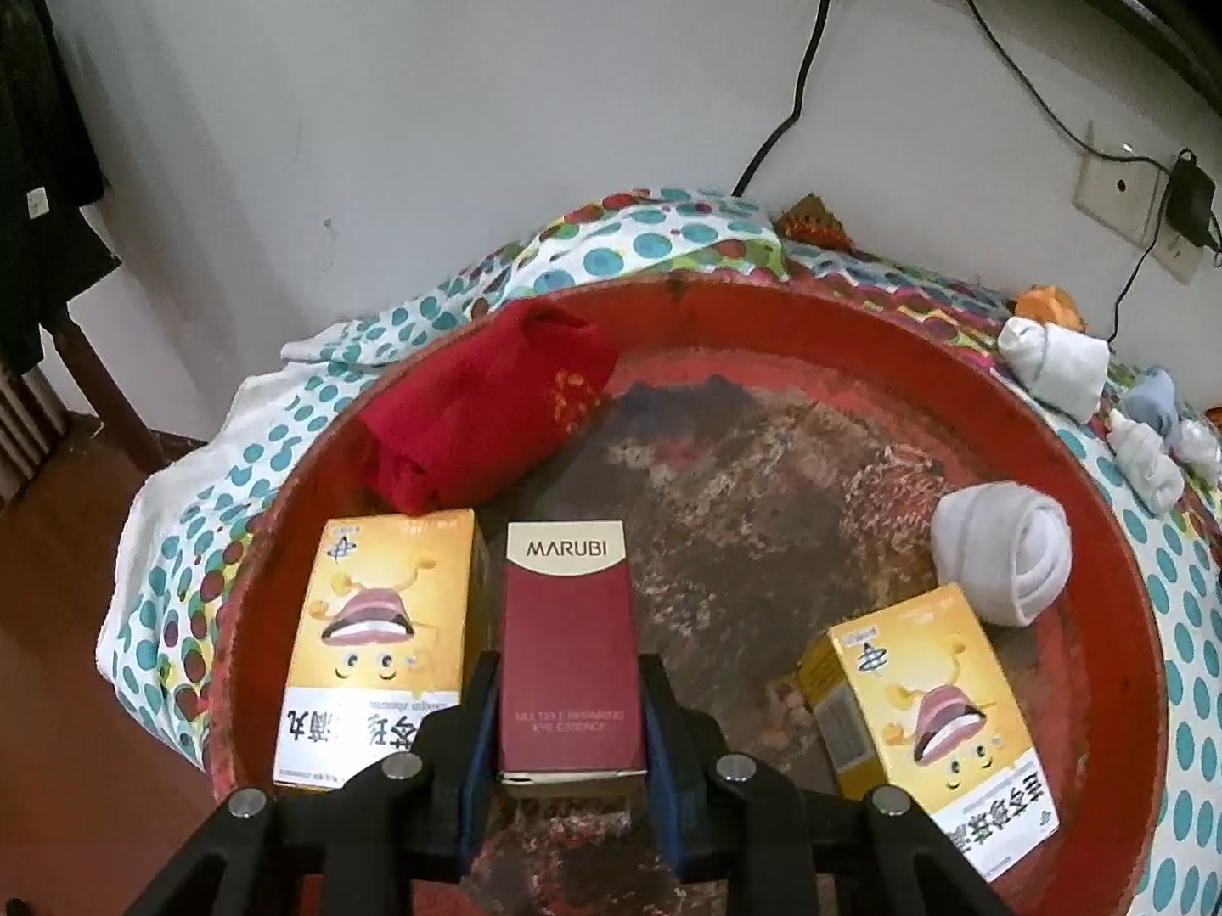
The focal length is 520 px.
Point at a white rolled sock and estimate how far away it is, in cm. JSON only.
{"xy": [1001, 558], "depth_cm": 12.2}
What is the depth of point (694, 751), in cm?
7.9
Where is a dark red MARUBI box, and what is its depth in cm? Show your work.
Location: (568, 638)
Opposite edges: (501, 652), (637, 651)
Span in pixels = √((637 − 501)² + (652 − 651)²) = 136 px
Real span ≈ 2.8 cm
Distance from the camera = focal length × real span / span in pixels = 520 × 2.8 / 136 = 10.7 cm
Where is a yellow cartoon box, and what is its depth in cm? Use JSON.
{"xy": [381, 647], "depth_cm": 12.9}
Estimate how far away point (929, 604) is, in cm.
12.3
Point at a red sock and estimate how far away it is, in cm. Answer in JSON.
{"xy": [483, 401], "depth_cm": 15.8}
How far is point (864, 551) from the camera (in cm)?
17.0
